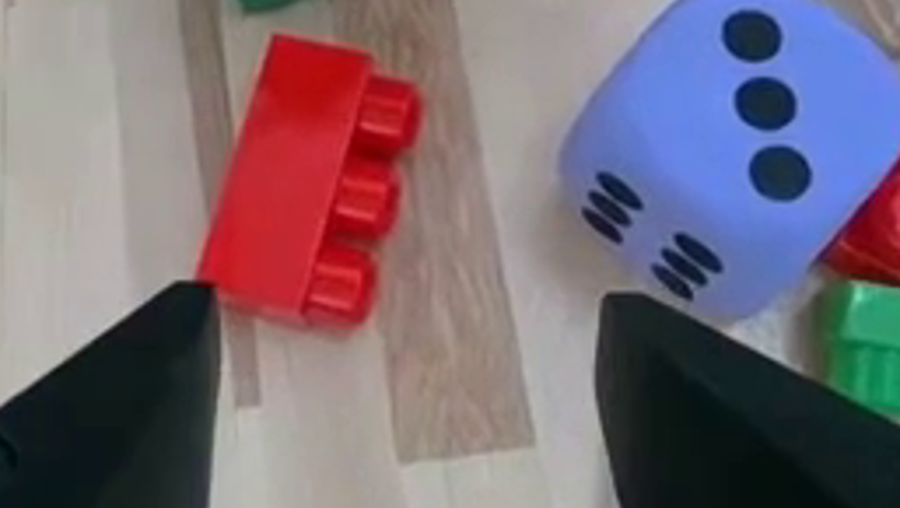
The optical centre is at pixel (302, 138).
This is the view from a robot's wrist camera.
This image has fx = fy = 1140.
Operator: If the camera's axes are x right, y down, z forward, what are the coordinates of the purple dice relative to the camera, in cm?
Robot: 12.6, -0.1, 32.5
